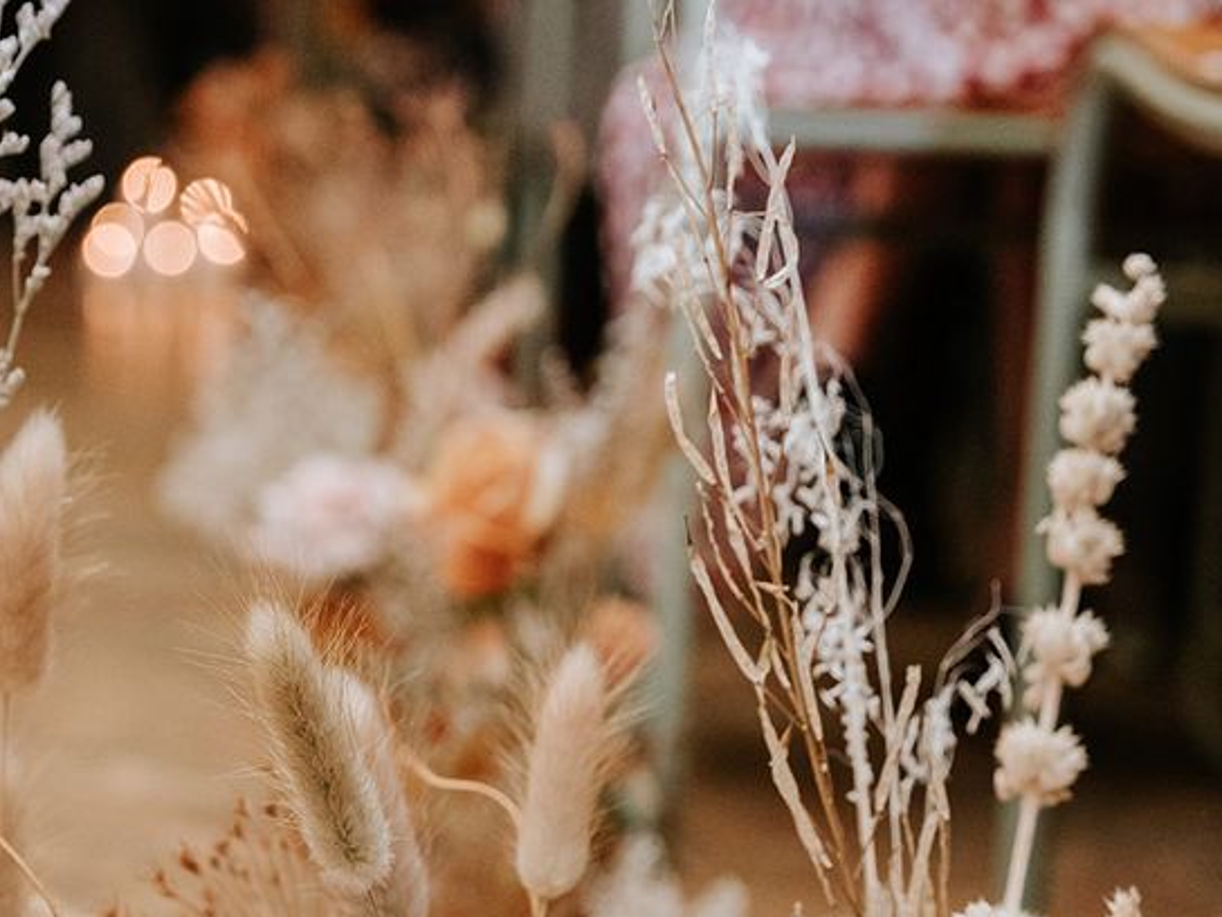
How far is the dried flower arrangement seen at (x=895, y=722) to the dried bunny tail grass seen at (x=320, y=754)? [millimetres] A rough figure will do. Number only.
105
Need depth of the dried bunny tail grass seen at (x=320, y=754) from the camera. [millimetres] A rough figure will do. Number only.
640
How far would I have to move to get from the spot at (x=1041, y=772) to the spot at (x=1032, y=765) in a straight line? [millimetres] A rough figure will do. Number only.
2
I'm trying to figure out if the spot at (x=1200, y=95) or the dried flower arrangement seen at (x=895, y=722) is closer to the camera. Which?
dried flower arrangement seen at (x=895, y=722)
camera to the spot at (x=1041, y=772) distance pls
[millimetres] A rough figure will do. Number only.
684
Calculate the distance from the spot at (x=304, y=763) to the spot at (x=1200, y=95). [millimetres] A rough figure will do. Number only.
362
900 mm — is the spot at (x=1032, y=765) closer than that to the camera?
Yes
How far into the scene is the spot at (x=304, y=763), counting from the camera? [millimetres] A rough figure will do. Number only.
640
